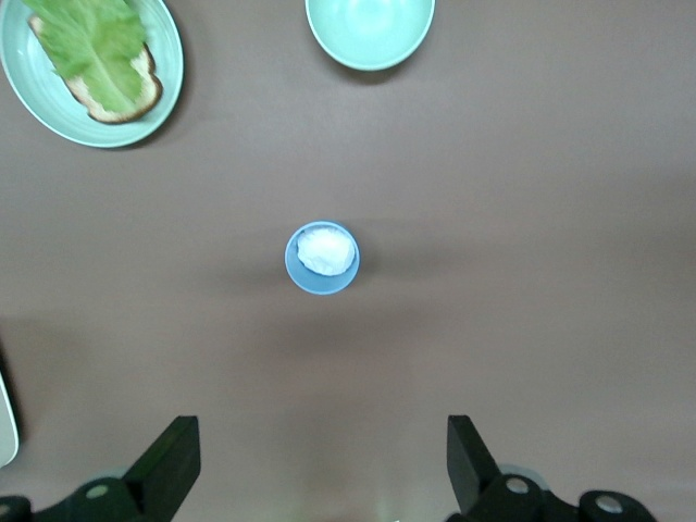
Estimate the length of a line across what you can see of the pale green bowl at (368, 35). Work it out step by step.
Actual size ~ 12.2 cm
Opposite edges: (314, 35), (425, 35)
Size in pixels = 425 - 314 = 111 px
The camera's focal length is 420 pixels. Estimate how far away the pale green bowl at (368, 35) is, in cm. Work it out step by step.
Depth = focal length * actual size / size in pixels = 420 * 12.2 / 111 = 46.2 cm
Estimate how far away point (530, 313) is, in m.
0.58
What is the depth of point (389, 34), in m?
0.49
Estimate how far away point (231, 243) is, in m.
0.55
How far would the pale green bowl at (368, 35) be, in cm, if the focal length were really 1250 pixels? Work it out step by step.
Depth = focal length * actual size / size in pixels = 1250 * 12.2 / 111 = 137.4 cm
